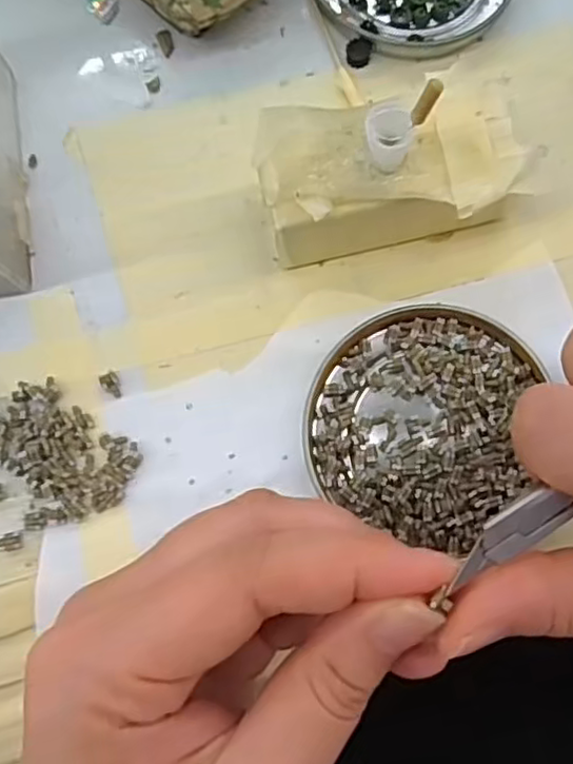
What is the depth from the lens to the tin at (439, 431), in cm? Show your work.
Edges: (442, 304), (442, 553)
Real size across the view ~ 7.9 cm
Size in the image = 553 - 304 = 249 px
Focal length ~ 680 px
Depth = focal length * real size / size in the image = 680 * 7.9 / 249 = 21.6 cm
